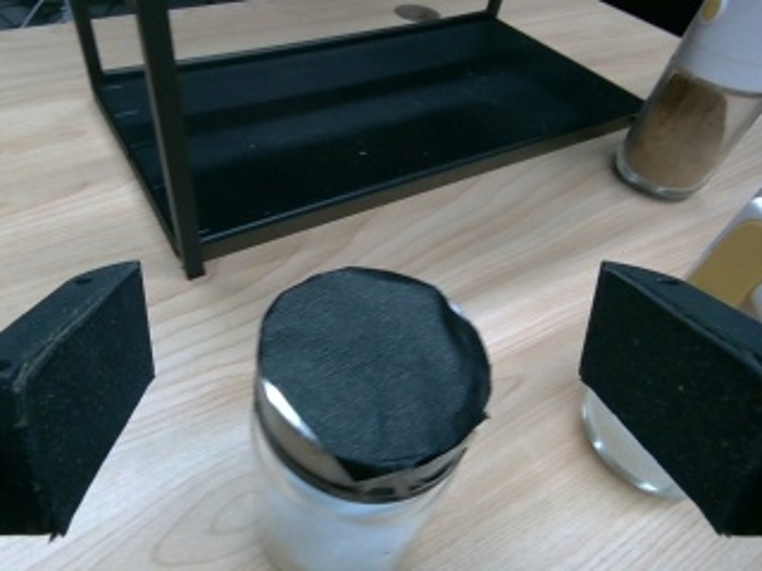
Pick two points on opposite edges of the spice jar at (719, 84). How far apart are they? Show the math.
Real size: about 6.1 cm
Edges: (678, 49), (757, 117)
Apparent size = sqrt((757 - 678)^2 + (117 - 49)^2) = 104 px
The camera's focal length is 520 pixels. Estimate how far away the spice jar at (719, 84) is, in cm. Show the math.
Depth = focal length * real size / apparent size = 520 * 6.1 / 104 = 30.5 cm
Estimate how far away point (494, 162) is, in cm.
35.2
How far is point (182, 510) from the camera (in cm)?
19.4
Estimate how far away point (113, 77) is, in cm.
37.2
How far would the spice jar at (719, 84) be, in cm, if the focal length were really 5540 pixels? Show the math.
Depth = focal length * real size / apparent size = 5540 * 6.1 / 104 = 324.9 cm
